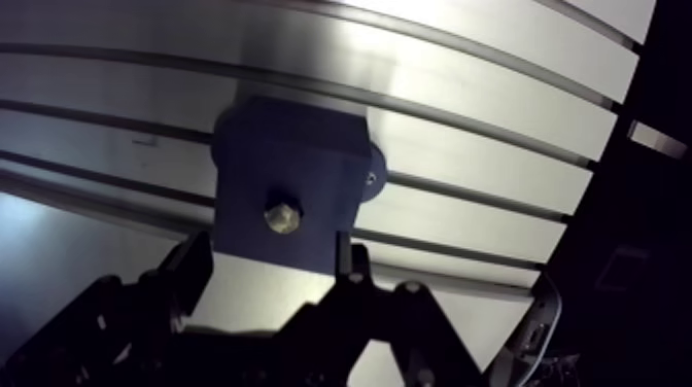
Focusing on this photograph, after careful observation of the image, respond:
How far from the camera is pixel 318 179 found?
0.19 m

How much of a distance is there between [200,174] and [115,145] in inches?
2.85

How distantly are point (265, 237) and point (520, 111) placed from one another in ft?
0.60

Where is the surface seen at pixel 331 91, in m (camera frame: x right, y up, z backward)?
(-0.007, 0.072, -0.245)

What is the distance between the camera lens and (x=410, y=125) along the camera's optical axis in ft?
0.82

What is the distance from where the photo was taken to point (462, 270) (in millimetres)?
310

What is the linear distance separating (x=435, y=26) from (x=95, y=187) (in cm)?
28.2

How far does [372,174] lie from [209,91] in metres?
0.12

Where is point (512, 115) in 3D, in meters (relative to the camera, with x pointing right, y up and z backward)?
(0.115, 0.060, -0.244)

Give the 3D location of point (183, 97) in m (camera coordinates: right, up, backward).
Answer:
(-0.105, 0.071, -0.241)

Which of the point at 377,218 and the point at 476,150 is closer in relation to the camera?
the point at 476,150

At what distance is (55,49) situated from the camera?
8.77 inches

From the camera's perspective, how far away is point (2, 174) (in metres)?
0.27

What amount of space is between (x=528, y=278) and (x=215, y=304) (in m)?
0.27

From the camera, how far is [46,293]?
326 millimetres

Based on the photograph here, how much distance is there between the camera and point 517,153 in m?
0.26

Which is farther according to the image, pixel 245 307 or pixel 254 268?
pixel 245 307

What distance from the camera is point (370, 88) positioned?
238mm

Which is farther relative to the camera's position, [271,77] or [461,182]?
[461,182]

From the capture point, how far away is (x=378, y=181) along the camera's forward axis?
25.4cm

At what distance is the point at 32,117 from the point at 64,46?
0.226 ft
